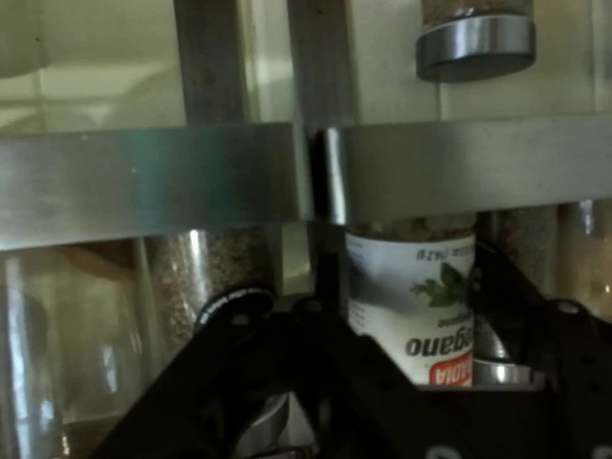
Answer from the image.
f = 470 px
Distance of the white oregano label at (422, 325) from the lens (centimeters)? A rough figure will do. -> 14
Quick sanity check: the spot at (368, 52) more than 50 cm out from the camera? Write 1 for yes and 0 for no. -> 0
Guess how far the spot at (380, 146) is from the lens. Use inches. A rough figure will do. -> 5
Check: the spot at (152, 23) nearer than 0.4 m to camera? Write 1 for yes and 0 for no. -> 1
